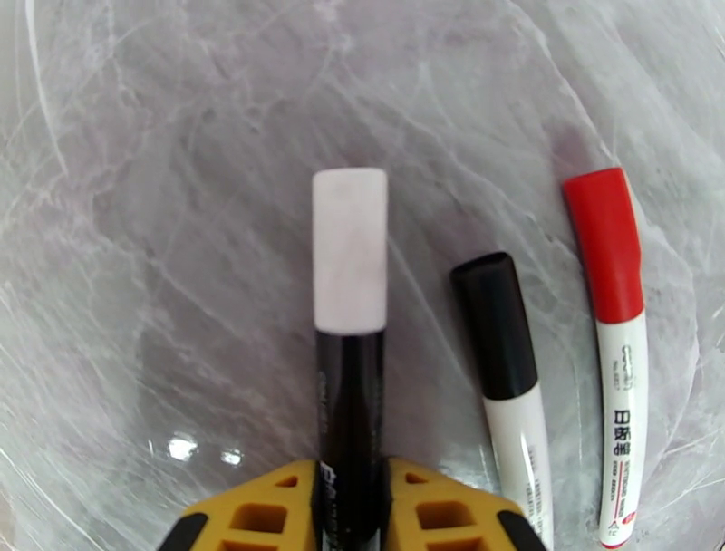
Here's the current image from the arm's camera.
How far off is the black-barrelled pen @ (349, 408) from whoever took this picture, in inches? about 2.9 inches
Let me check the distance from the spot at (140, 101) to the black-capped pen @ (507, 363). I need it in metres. about 0.109 metres
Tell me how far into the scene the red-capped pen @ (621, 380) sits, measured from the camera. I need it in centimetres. about 8.1 centimetres
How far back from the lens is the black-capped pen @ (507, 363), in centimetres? about 7.7 centimetres
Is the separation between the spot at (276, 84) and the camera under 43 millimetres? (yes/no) no
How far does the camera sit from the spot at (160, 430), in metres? about 0.088 metres
